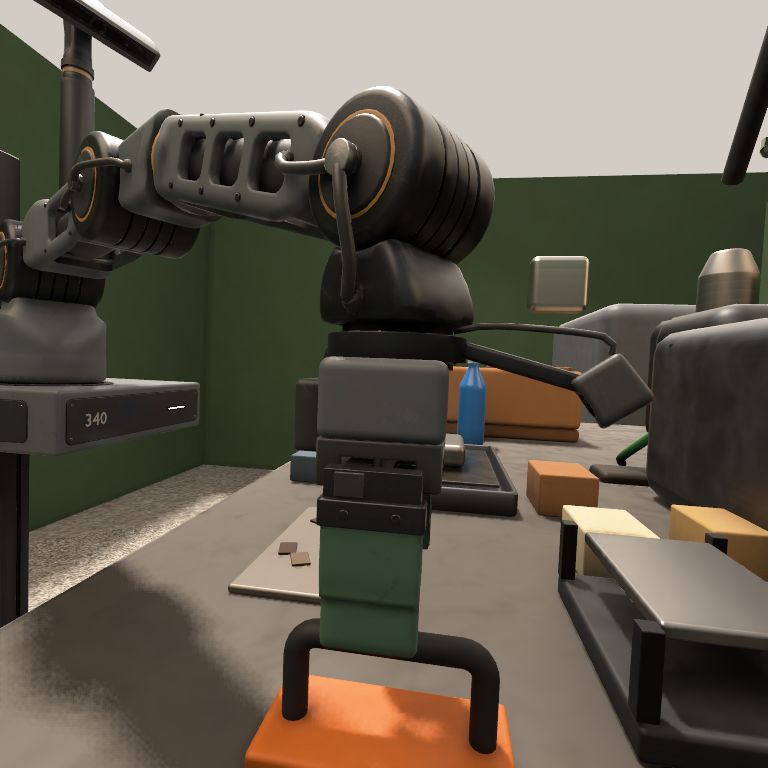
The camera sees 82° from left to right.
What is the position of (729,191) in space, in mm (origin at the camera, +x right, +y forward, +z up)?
(2470, 3127, 1376)

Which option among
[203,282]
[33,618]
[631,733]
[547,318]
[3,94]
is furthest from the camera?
[203,282]

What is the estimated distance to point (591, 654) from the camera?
12.06 inches

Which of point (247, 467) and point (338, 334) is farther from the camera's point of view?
point (247, 467)

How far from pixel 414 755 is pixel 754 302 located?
0.99 m

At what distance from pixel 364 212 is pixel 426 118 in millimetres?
44

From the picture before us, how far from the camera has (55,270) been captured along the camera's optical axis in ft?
1.78

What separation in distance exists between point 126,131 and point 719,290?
3288 mm

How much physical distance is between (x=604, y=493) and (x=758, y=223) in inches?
139.26

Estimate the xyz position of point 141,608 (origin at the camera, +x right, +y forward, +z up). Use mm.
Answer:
(-196, 353, -181)

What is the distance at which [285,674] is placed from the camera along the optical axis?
0.761 ft

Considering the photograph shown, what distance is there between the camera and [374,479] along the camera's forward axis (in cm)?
16.5

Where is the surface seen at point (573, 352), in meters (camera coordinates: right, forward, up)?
(1.039, 2.399, 0.173)

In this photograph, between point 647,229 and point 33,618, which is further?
point 647,229

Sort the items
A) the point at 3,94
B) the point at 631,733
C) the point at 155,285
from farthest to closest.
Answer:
the point at 155,285
the point at 3,94
the point at 631,733

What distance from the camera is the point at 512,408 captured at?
1.29 m

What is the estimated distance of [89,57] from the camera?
0.80 m

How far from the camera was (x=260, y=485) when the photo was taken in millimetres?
714

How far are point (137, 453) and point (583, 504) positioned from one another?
3.10m

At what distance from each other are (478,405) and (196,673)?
95.6 centimetres

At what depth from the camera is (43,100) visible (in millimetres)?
2203

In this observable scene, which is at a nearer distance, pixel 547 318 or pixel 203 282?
pixel 547 318

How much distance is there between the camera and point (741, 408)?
0.50m
